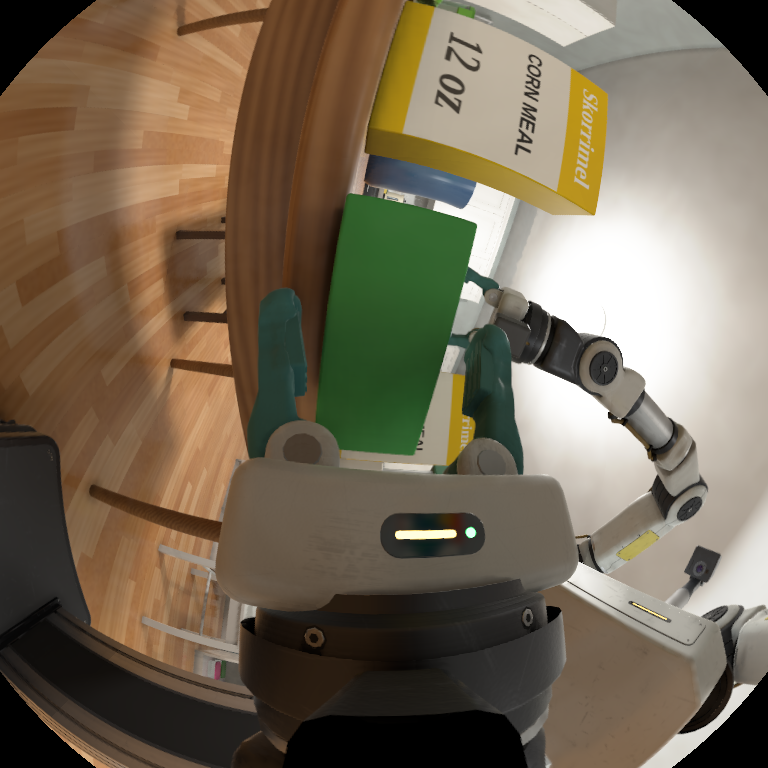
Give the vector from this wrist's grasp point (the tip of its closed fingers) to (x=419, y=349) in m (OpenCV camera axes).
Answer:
(0.012, 0.012, -0.005)

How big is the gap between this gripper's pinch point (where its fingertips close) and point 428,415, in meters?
0.220

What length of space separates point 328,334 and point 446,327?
0.046 metres

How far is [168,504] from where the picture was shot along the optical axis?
103.0cm

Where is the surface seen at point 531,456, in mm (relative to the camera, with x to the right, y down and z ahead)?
(1255, 617, 2190)

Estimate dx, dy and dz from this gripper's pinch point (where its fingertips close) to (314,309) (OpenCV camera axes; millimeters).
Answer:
(-39, -15, 28)

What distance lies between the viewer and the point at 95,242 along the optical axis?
0.442 meters

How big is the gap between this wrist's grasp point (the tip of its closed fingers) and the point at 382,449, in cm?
5.9

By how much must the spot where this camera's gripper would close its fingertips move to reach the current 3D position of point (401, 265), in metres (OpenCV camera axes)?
(0.004, -0.018, -0.021)

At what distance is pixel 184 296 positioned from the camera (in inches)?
41.80

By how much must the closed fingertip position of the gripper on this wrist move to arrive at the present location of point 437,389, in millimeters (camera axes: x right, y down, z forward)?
(60, 32, 212)

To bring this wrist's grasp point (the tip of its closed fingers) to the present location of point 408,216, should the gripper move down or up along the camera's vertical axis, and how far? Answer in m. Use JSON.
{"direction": "up", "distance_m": 0.034}

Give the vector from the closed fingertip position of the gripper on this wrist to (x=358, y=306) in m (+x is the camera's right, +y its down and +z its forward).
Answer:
(-0.012, -0.003, -0.016)

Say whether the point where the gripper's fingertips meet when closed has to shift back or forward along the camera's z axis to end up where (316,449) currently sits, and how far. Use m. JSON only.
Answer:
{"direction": "back", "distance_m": 0.055}

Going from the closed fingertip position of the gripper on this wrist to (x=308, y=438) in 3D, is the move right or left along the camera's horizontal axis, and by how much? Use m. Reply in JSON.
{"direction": "left", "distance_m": 0.020}

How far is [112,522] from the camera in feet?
1.973

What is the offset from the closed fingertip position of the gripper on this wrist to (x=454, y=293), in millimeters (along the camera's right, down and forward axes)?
(25, -9, -15)

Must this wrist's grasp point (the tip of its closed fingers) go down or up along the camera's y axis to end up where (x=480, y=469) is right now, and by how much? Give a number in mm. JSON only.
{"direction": "down", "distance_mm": 48}

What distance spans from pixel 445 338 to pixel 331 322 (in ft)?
0.149

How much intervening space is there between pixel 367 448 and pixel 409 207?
0.346 ft
